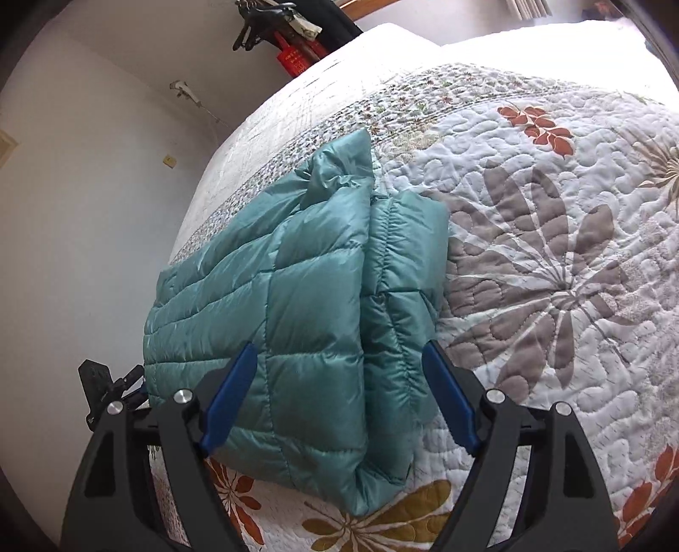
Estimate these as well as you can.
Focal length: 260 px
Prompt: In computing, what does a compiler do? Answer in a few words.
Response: Translates source code into machine code

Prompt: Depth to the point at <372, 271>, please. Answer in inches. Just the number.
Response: 6

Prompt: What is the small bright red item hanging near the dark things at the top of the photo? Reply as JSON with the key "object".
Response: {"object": "bag"}

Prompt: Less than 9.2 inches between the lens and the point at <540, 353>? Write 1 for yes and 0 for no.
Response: 1

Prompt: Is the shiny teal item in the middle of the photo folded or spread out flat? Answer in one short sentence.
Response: It is folded.

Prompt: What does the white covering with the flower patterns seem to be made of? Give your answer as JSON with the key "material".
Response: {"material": "quilted fabric"}

